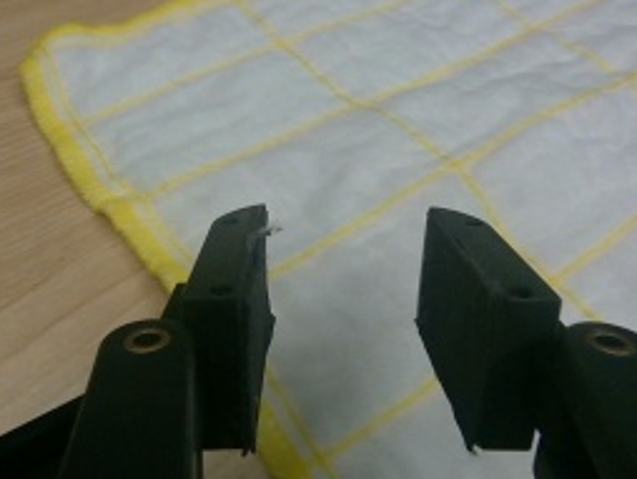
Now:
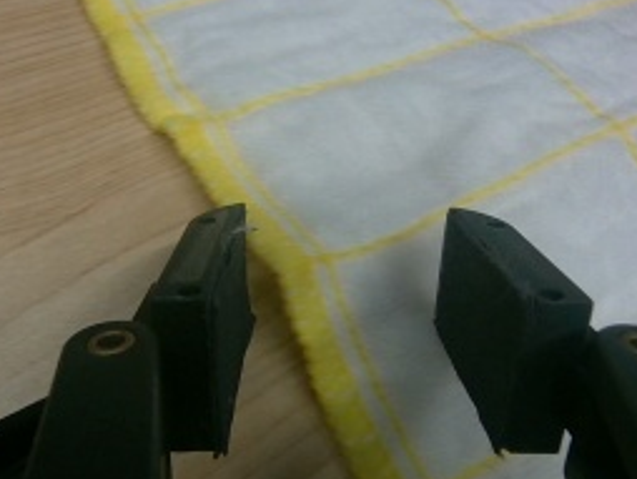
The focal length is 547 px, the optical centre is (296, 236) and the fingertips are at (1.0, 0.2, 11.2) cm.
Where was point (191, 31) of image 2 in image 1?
[121, 130]
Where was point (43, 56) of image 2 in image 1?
[5, 164]
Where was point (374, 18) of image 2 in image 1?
[267, 102]
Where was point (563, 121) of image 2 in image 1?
[412, 165]
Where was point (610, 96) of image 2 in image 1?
[451, 140]
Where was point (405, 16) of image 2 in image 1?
[291, 96]
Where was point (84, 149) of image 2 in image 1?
[42, 233]
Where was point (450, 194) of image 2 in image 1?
[325, 231]
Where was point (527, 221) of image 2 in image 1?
[387, 244]
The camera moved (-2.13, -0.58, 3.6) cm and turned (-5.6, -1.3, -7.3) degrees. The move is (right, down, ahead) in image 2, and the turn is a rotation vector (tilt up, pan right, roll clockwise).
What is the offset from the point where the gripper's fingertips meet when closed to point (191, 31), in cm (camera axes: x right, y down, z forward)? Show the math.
Match in image 1: (121, 130)
Lens distortion: small
Without the rotation = (121, 130) rotated by (5.6, 1.3, 7.3) degrees = (149, 53)
Disparity in x = 149 - 191 = -42 px
Pixels from centre = 149 - 296 = -147 px
Depth = (focal length * move right - pixels from centre * move ahead) / disparity = (547 * (-2.13) - (-147) * 3.6) / (-42) = (-1165.11 - (-529.2)) / (-42) = -635.91 / (-42) = 15.1 cm
Right of the camera = (x - centre x) * depth / focal length = (191 - 296) * 15.1 / 547 = -2.9 cm
Down from the camera = (y - centre y) * depth / focal length = (31 - 236) * 15.1 / 547 = -5.7 cm
From the fingertips = (right, down, depth) - fingertips = (-2.9, -5.7, 15.1) - (1.0, 0.2, 11.2) = (-3.9, -5.9, 3.9) cm
Between the fingers? no
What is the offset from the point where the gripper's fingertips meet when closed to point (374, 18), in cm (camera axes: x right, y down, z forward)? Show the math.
Match in image 1: (267, 102)
Lens distortion: small
Without the rotation = (267, 102) rotated by (5.6, 1.3, 7.3) degrees = (300, 42)
Disparity in x = 300 - 374 = -74 px
Pixels from centre = 300 - 296 = 4 px
Depth = (focal length * move right - pixels from centre * move ahead) / disparity = (547 * (-2.13) - 4 * 3.6) / (-74) = (-1165.11 - 14.4) / (-74) = -1179.51 / (-74) = 15.9 cm
Right of the camera = (x - centre x) * depth / focal length = (374 - 296) * 15.9 / 547 = 2.3 cm
Down from the camera = (y - centre y) * depth / focal length = (18 - 236) * 15.9 / 547 = -6.3 cm
From the fingertips = (right, down, depth) - fingertips = (2.3, -6.3, 15.9) - (1.0, 0.2, 11.2) = (1.3, -6.5, 4.7) cm
Between the fingers? no
